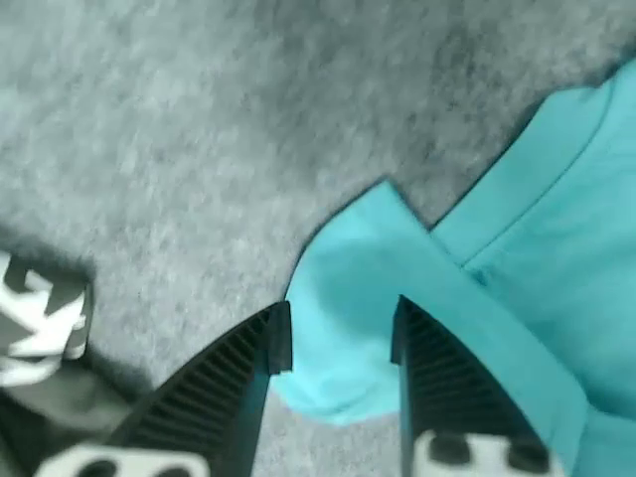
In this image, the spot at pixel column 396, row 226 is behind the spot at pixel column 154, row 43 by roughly 2.5 centimeters.
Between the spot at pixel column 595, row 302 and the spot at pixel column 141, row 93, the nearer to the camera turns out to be the spot at pixel column 141, row 93.
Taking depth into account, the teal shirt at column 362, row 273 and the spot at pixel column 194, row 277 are 6.5 centimeters apart.
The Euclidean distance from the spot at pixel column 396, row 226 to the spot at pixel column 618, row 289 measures 8.5 centimeters.
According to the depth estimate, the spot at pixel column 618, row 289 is 16.6 centimeters from the camera.
